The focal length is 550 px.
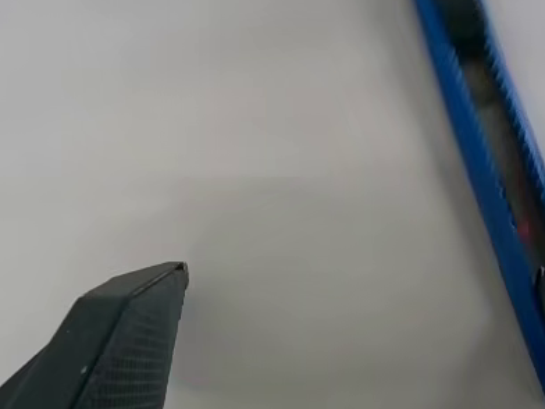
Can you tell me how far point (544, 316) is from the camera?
9.9cm

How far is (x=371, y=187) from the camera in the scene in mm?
116

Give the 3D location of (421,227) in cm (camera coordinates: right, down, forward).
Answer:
(3.1, 0.5, 11.1)

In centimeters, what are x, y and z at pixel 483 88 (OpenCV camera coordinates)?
(4.6, -2.6, 11.9)

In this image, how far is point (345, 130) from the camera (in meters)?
0.122

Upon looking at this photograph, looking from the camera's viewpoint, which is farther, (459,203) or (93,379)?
(459,203)

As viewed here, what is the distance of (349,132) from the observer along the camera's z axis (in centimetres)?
12.2

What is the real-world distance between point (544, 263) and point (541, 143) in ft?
0.088

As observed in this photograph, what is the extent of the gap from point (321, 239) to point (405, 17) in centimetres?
6.0

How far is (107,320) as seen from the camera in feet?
0.235

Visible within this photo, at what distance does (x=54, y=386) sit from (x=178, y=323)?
0.149 ft

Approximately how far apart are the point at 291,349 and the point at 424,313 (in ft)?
0.088

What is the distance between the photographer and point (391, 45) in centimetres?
12.9

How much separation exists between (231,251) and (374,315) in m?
0.032

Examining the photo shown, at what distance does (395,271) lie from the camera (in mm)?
108

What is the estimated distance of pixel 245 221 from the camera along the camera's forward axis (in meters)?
0.117

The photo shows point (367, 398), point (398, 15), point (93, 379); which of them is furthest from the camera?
point (398, 15)

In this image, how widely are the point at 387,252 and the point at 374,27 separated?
0.056 meters

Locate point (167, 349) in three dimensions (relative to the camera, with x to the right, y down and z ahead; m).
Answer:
(-0.017, 0.024, 0.091)

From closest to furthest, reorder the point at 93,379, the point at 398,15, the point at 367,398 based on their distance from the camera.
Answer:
1. the point at 93,379
2. the point at 367,398
3. the point at 398,15

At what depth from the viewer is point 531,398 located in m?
0.095

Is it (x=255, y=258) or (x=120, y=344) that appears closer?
(x=120, y=344)
